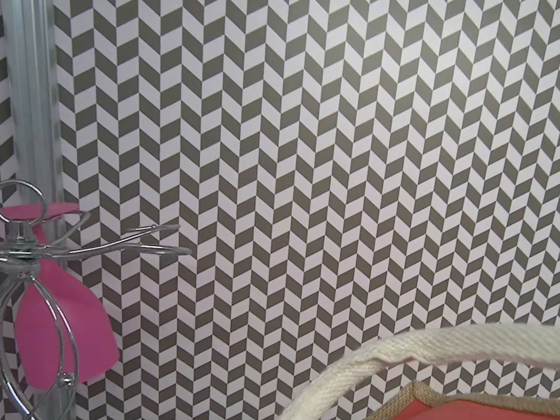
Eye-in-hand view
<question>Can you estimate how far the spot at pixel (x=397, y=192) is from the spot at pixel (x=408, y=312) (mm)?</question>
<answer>172 millimetres</answer>
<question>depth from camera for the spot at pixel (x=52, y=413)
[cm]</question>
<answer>54.5 centimetres</answer>
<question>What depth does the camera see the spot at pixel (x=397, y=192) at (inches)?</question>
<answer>19.8 inches</answer>
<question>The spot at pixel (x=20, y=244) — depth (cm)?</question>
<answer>33.0 centimetres</answer>
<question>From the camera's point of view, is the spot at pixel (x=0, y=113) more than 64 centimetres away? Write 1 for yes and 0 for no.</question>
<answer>0</answer>
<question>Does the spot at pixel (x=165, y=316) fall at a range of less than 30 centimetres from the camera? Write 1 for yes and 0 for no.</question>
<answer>0</answer>
